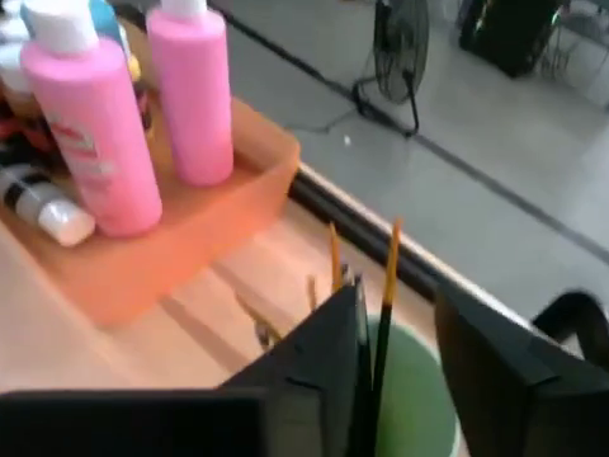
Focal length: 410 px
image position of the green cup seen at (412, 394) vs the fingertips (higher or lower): Lower.
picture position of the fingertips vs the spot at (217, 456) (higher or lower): Higher.
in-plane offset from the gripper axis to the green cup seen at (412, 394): 1.2 centimeters right, then 8.0 centimeters down.
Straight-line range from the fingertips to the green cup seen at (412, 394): 9.6 centimeters.
